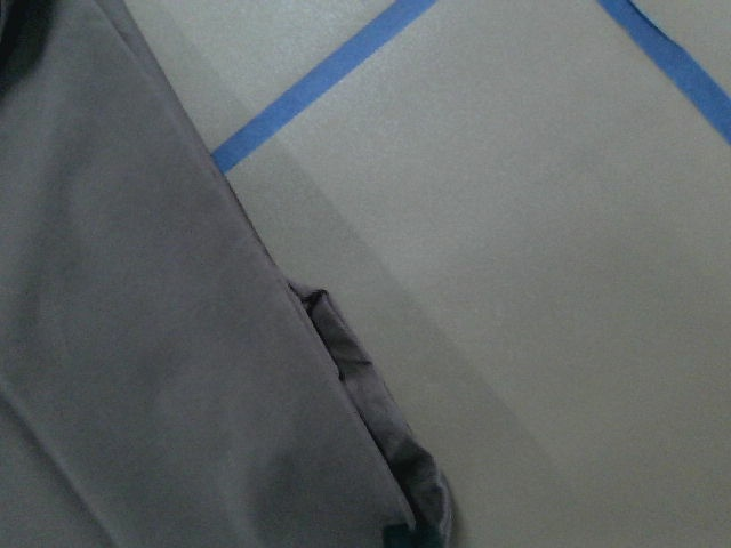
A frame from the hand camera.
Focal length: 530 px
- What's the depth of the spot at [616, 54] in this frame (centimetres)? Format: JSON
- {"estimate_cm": 17.7}
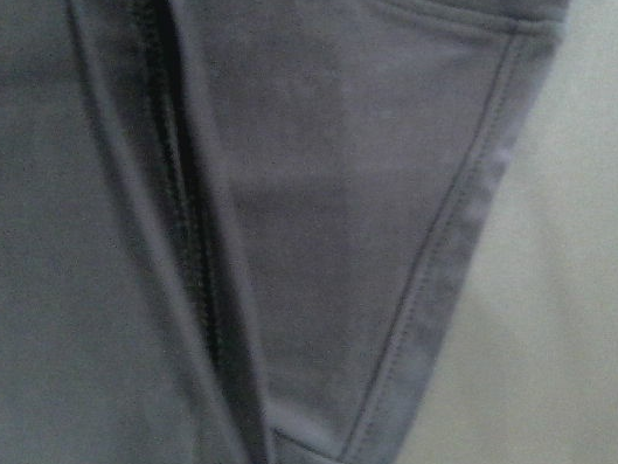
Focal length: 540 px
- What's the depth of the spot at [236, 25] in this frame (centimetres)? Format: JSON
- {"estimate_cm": 14.7}
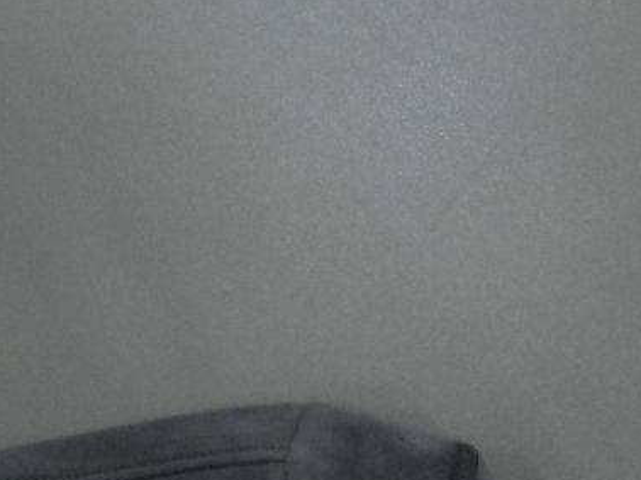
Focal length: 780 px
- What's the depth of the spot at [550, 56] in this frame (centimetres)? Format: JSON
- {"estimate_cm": 23.7}
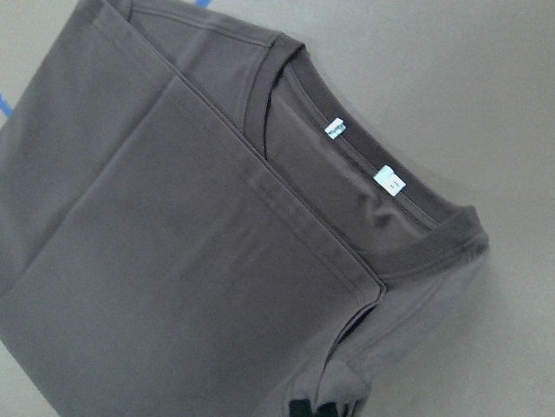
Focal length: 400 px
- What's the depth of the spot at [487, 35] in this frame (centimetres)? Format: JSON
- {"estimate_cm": 26.6}
